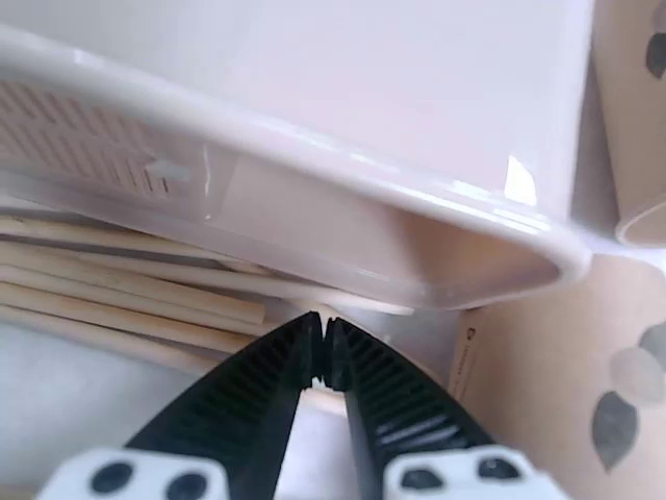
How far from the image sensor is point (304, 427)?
14.6 centimetres

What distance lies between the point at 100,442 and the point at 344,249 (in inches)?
3.54

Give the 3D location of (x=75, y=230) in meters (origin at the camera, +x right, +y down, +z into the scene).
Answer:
(-0.080, -0.006, 0.141)

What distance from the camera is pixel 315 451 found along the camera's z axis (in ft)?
0.477

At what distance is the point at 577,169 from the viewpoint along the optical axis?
18.4cm

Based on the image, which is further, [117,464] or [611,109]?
[611,109]

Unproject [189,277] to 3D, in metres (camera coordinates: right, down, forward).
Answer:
(-0.046, 0.008, 0.142)

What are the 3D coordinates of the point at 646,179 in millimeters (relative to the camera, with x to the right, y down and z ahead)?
(110, -26, 170)

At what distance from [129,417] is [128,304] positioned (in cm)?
3.2

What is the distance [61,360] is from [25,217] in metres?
0.044

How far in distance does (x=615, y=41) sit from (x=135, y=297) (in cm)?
20.4

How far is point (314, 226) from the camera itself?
0.154 m

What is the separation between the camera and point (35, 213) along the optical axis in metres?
0.140

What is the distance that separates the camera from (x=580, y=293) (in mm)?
107

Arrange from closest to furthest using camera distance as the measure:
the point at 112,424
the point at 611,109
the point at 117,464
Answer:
1. the point at 117,464
2. the point at 112,424
3. the point at 611,109

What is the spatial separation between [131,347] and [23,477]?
0.142ft

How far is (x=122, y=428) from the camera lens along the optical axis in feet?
0.436

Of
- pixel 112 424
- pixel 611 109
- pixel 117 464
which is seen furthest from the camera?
pixel 611 109

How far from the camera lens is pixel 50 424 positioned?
0.129 metres

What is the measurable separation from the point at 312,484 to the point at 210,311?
61 mm

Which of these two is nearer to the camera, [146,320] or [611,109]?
[146,320]

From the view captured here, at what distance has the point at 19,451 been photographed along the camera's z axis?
12.7 centimetres

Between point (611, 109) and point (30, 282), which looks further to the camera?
point (611, 109)
